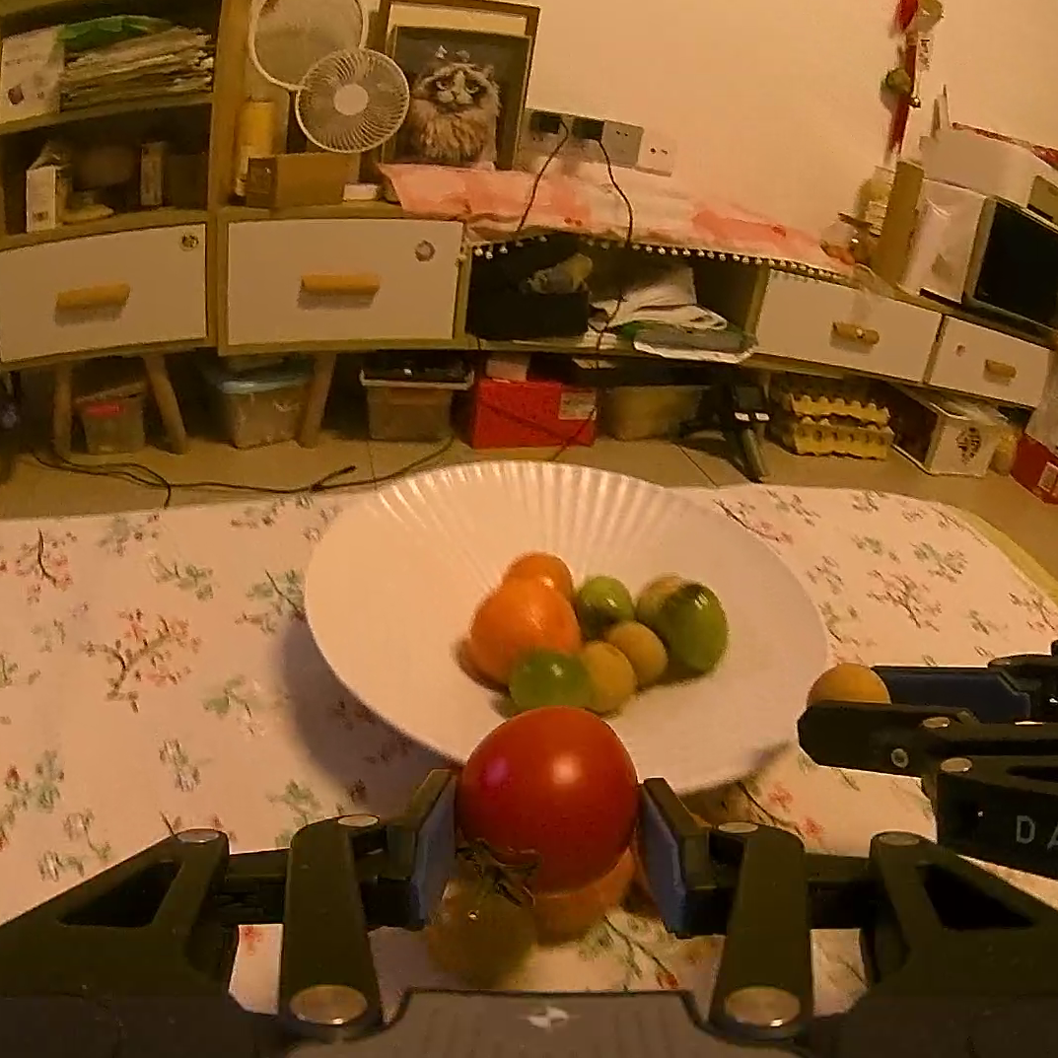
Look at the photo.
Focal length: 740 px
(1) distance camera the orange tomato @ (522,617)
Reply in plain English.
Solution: The orange tomato @ (522,617) sits about 26.9 centimetres away.
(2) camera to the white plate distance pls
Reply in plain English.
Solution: About 30.6 centimetres from the camera.
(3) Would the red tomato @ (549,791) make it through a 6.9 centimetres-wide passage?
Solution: Yes
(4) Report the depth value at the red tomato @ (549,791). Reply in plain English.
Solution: Maybe 13.0 centimetres.
